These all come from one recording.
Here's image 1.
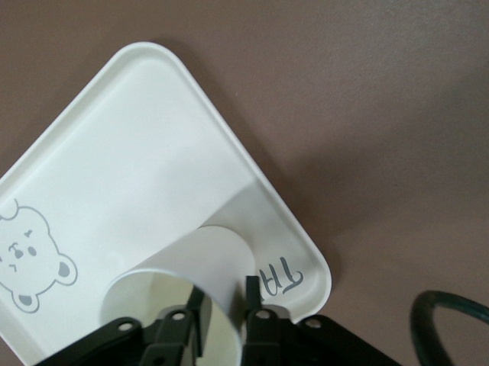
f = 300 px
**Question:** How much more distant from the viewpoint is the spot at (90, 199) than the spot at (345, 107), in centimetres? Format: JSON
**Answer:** {"estimate_cm": 5.4}

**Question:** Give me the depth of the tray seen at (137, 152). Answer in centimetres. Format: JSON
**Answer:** {"estimate_cm": 21.3}

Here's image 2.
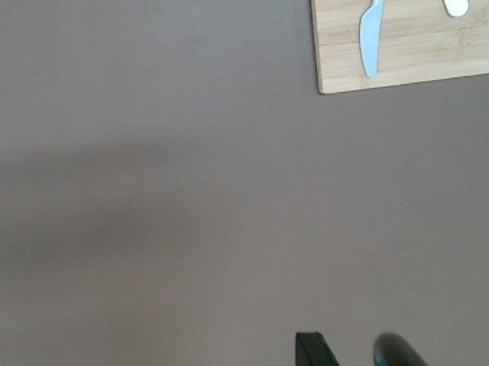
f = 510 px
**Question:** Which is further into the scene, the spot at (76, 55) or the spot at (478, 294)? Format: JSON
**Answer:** {"estimate": "spot at (478, 294)"}

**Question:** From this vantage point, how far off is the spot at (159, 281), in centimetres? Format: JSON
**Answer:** {"estimate_cm": 64.0}

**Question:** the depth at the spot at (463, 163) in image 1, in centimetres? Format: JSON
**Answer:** {"estimate_cm": 17.1}

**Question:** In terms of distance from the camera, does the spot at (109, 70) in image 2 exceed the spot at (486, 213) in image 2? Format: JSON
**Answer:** {"estimate": false}

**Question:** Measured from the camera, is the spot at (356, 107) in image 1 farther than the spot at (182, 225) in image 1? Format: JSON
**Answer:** {"estimate": false}

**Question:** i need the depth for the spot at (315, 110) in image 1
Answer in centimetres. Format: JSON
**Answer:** {"estimate_cm": 18.2}

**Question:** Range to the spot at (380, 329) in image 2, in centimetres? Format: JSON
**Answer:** {"estimate_cm": 68.6}

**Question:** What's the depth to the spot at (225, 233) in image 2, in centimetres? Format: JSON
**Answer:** {"estimate_cm": 63.5}

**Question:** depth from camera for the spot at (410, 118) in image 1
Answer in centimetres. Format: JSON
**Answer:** {"estimate_cm": 17.2}

